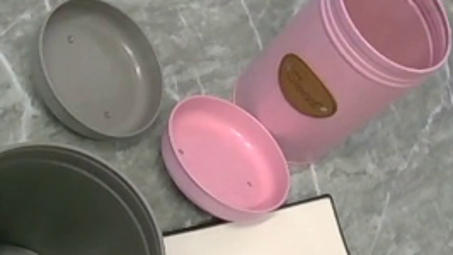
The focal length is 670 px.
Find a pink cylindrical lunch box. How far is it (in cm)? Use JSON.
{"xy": [314, 90], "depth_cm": 50.4}
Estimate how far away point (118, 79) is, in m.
0.538
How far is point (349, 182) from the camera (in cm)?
61.3
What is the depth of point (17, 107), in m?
0.494
